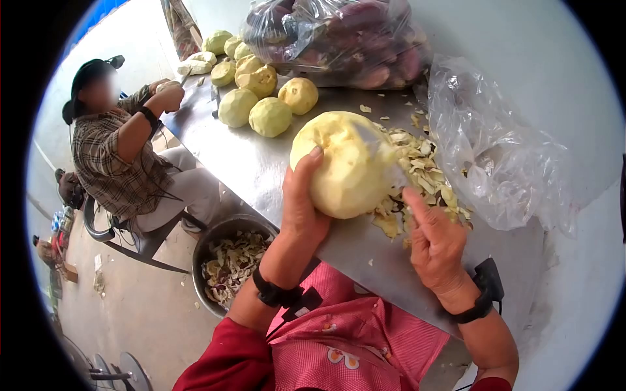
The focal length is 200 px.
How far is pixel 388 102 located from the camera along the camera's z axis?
460 millimetres

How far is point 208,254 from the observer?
92.3 centimetres

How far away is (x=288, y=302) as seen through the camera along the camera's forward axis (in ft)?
0.872

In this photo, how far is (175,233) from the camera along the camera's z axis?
3.675 ft

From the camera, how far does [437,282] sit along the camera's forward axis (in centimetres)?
20.6

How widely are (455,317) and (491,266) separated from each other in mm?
98

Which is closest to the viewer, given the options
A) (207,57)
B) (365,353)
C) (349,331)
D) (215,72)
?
(365,353)

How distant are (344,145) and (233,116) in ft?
0.930

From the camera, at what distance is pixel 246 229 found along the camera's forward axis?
1.077m

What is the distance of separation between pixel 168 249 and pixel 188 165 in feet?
2.193

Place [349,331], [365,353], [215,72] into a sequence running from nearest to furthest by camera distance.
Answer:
[365,353]
[349,331]
[215,72]

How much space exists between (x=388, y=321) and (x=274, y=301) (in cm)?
33.1

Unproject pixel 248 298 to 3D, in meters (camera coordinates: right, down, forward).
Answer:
(-0.122, 0.145, 0.250)

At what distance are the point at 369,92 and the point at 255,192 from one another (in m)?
0.400

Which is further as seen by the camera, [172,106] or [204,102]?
[204,102]

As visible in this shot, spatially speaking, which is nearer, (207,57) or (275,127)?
(275,127)

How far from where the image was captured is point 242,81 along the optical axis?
1.279ft

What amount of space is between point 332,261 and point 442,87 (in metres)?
0.380

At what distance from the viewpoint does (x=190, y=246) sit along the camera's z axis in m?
1.082

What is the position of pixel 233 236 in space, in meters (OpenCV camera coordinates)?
(-0.572, 0.217, 1.060)

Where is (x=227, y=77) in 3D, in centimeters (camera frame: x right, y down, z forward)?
(-32.4, -37.9, 47.9)

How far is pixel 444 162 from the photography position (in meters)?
0.314
